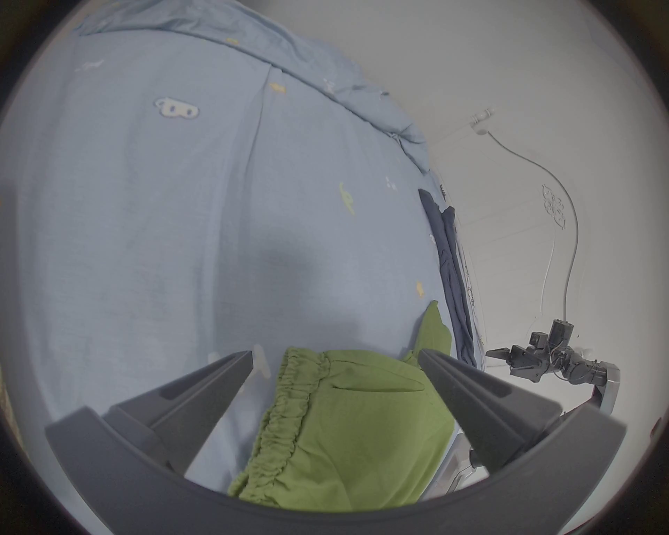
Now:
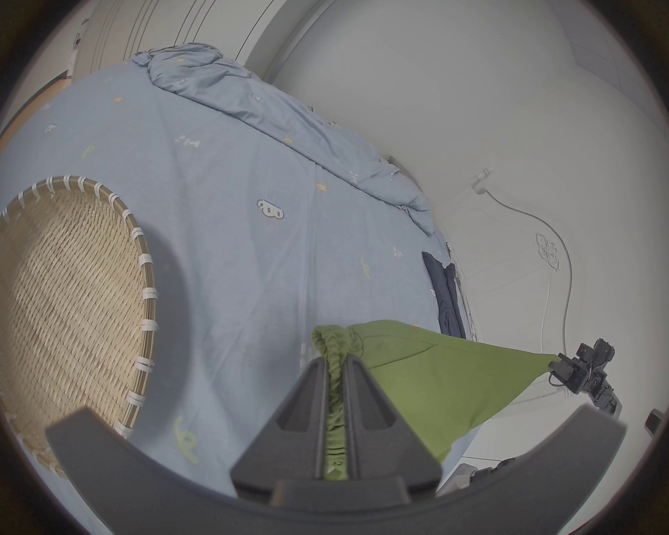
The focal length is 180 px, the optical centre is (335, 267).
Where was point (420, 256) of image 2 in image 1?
[416, 194]
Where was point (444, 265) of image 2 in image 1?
[442, 209]
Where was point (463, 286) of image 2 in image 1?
[459, 234]
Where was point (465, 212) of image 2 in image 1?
[463, 153]
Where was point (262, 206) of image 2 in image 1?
[162, 104]
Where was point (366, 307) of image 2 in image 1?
[348, 260]
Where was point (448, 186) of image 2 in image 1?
[443, 124]
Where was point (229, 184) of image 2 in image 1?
[121, 91]
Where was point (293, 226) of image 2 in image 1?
[213, 127]
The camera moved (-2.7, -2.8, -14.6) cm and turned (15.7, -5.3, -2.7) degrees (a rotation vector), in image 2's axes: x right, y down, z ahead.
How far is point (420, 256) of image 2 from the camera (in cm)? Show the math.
Match in image 1: (416, 194)
Lens distortion: too large to triangulate
Depth by eye ≈ 67.7 cm
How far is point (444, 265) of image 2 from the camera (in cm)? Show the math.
Match in image 1: (442, 209)
Lens distortion: too large to triangulate
Depth by eye ≈ 88.1 cm
